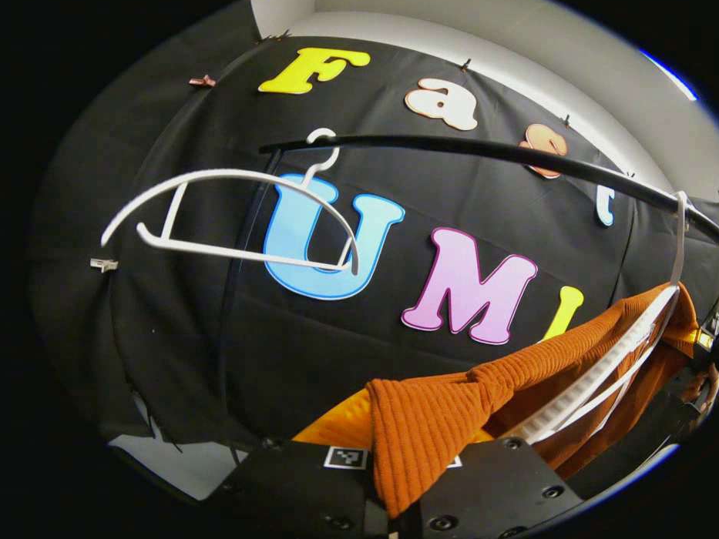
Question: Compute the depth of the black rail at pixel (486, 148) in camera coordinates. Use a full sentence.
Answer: The black rail at pixel (486, 148) is at a depth of 0.159m.

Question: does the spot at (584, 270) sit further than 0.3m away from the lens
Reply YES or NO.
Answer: YES.

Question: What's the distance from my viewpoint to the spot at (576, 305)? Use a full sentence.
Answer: From the viewpoint of this photo, the spot at (576, 305) is 0.577m away.

